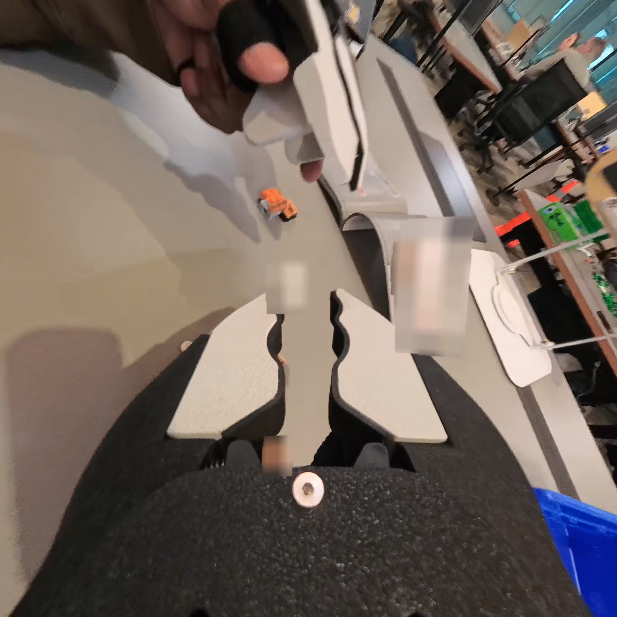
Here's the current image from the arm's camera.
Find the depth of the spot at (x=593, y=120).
Roughly 2558 mm.
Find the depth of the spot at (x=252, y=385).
Roughly 76 mm.
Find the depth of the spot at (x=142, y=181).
Roughly 200 mm.
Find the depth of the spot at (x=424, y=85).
Roughly 651 mm.
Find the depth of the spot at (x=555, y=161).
Roughly 3009 mm.
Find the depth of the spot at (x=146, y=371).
Roughly 159 mm.
